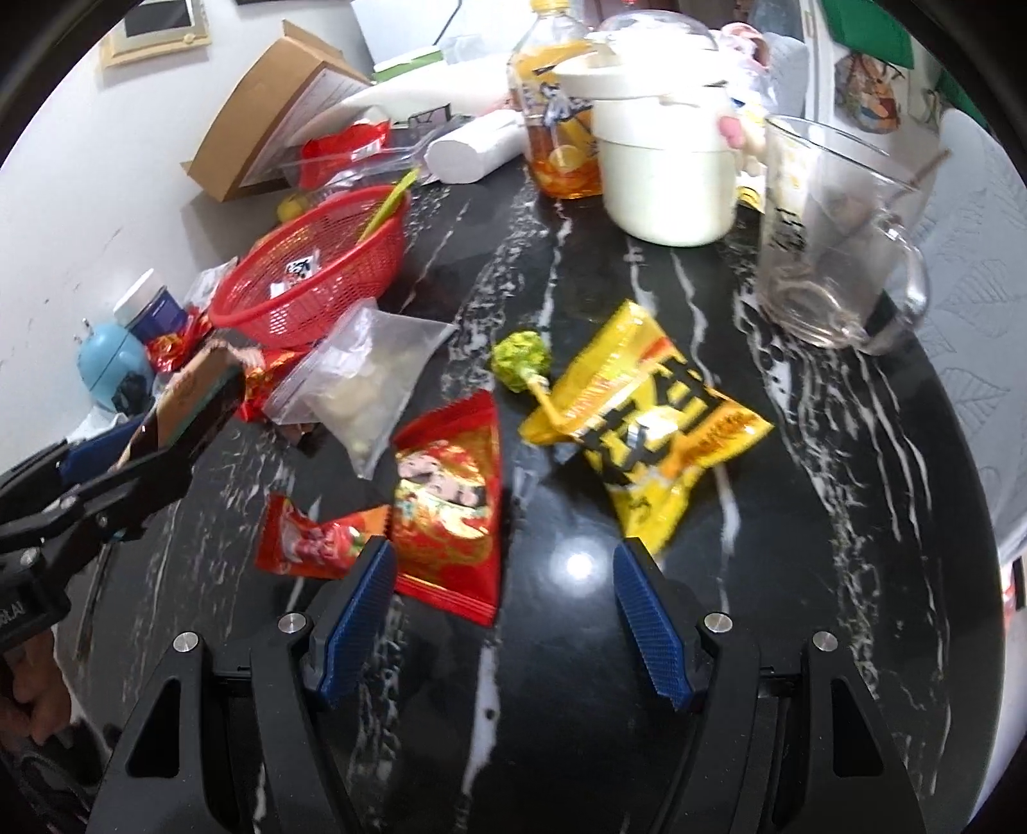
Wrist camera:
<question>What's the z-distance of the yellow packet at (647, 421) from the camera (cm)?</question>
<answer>Somewhere near 12.9 cm.</answer>
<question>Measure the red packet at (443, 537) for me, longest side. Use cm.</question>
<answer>About 7.7 cm.</answer>
